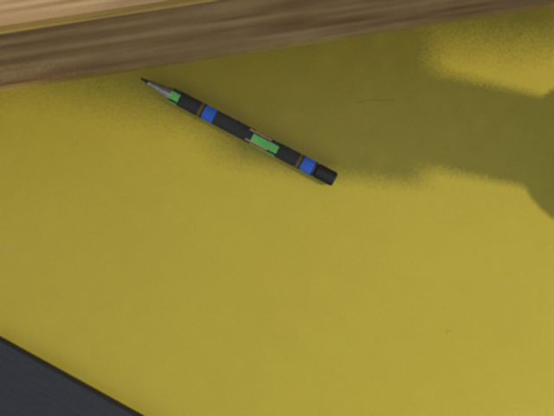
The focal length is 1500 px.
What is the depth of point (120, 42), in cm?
85.9
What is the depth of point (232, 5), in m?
0.861
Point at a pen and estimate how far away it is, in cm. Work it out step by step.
Pixel: (245, 133)
Edges: (140, 78), (334, 179)
Size in pixels = sqrt((334 - 140)**2 + (179 - 78)**2) = 219 px
Real size ~ 12.7 cm
Depth = focal length * real size / size in pixels = 1500 * 12.7 / 219 = 87.0 cm
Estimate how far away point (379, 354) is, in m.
0.865
